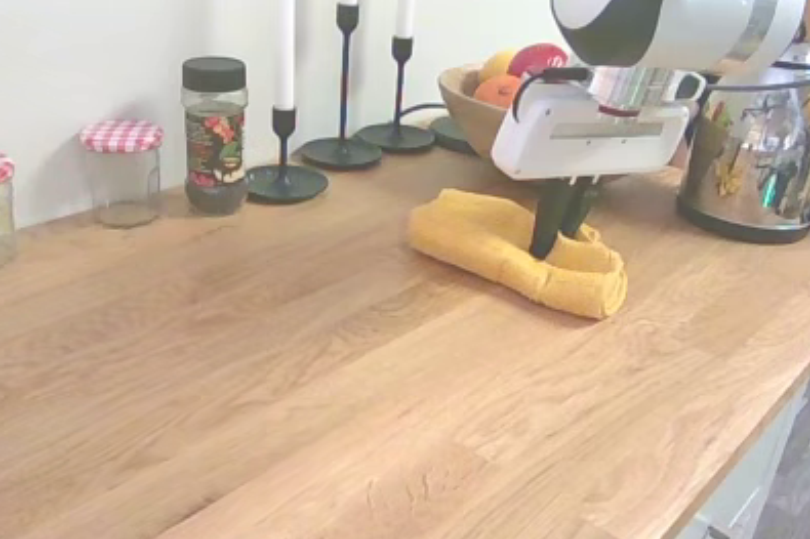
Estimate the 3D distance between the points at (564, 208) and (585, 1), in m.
0.255
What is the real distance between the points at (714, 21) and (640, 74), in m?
0.120
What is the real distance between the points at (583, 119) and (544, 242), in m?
0.136
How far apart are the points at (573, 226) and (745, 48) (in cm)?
25.1
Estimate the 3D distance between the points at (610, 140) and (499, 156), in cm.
10.9
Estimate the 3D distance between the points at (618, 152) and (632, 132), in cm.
2.2
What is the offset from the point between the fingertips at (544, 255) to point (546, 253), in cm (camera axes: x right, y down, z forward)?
-0.2, -0.2, -1.6
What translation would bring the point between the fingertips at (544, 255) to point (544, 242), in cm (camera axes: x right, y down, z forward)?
-0.5, -1.2, -1.7
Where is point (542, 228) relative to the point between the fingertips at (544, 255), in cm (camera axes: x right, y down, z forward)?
-0.7, -2.6, -1.9
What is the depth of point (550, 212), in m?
0.750
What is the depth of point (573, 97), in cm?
66.6
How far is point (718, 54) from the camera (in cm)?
55.2
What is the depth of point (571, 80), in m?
0.668
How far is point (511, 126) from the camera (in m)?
0.672
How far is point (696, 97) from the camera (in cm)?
71.3
